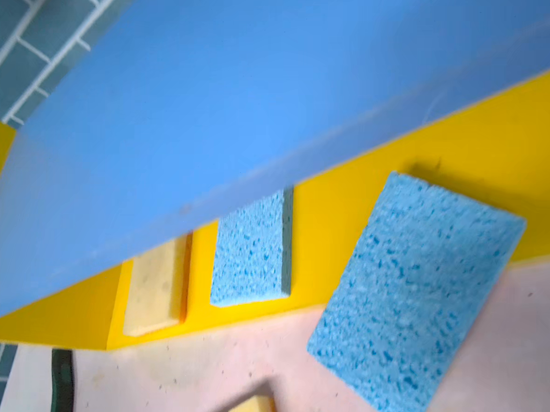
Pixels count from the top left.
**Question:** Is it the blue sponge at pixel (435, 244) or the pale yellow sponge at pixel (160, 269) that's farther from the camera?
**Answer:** pale yellow sponge

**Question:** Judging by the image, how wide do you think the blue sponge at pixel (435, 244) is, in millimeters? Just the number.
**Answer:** 74

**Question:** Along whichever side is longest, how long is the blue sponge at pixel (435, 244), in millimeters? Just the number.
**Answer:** 120

